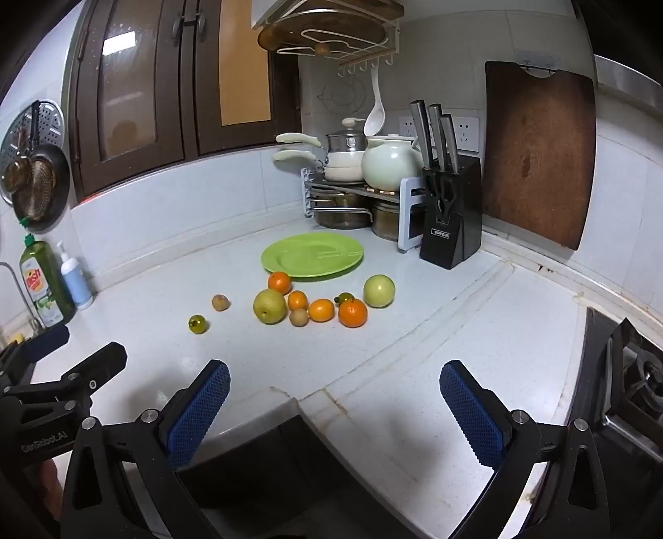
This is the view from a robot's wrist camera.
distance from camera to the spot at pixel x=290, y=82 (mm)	654
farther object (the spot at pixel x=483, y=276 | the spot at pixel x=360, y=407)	spot at pixel x=483, y=276
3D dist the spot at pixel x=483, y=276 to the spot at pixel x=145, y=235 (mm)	837
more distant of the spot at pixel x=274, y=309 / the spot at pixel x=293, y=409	spot at pixel x=274, y=309
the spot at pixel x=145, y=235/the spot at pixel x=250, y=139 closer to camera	spot at pixel x=145, y=235
